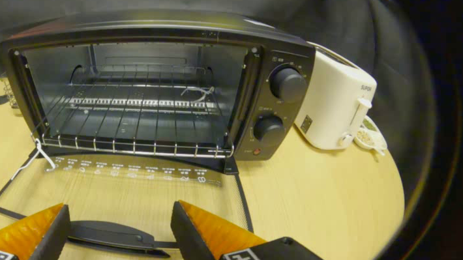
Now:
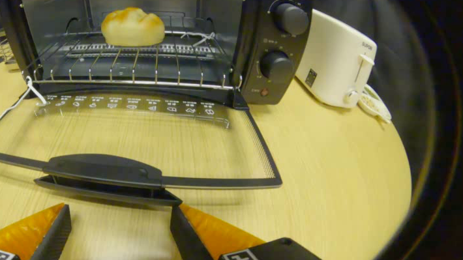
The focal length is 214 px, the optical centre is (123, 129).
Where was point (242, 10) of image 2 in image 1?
[241, 78]
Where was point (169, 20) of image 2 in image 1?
[171, 69]
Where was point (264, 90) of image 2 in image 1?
[256, 150]
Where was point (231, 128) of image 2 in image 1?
[222, 187]
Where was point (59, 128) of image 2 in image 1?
[65, 186]
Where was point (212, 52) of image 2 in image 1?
[210, 107]
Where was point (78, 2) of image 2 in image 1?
[82, 50]
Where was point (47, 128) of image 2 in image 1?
[55, 184]
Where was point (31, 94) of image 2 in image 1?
[40, 155]
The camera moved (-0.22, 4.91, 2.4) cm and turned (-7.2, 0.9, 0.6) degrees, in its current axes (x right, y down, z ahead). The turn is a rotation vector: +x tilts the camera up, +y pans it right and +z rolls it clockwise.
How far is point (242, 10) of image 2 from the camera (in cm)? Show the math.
Match in image 1: (241, 78)
Lens distortion: too large to triangulate
Estimated depth ≈ 14.7 cm
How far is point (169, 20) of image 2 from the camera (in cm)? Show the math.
Match in image 1: (171, 69)
Lens distortion: too large to triangulate
Estimated depth ≈ 34.6 cm
